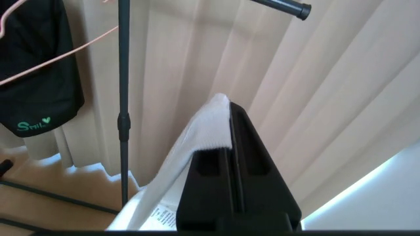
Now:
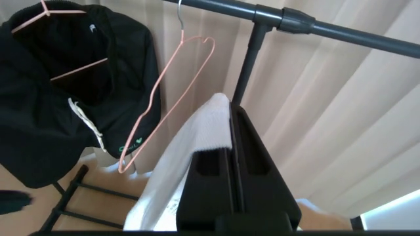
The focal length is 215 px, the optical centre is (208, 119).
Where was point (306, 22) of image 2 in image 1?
out of view
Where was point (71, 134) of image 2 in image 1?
out of view
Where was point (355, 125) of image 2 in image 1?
[283, 117]
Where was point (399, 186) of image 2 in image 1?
[334, 188]
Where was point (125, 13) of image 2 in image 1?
out of view
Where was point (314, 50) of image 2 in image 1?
[230, 29]
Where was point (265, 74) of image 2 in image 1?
[190, 56]
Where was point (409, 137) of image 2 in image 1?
[333, 131]
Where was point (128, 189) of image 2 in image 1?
[57, 188]
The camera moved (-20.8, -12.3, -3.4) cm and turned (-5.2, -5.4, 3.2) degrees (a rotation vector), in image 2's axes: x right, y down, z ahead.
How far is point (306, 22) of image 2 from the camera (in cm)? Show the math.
In image 1: out of view, so can't triangulate
Estimated depth ≈ 32.6 cm
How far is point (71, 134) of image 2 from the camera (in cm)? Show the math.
In image 1: out of view, so can't triangulate
Estimated depth ≈ 52.5 cm
